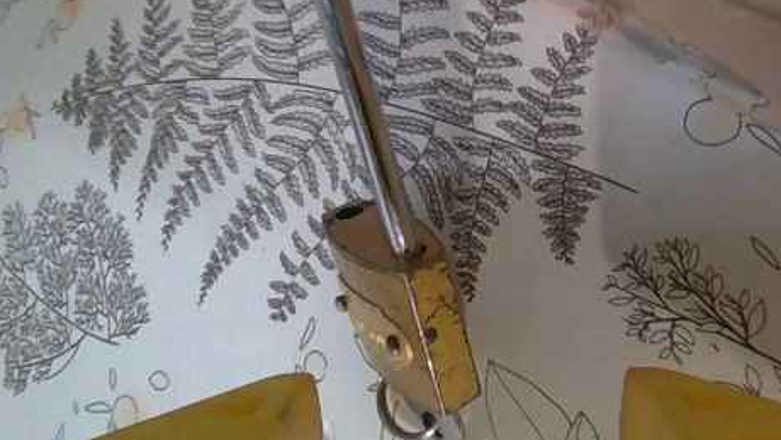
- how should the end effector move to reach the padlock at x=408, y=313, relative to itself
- Left: 1 centimetre, up: 1 centimetre and forward: 1 centimetre
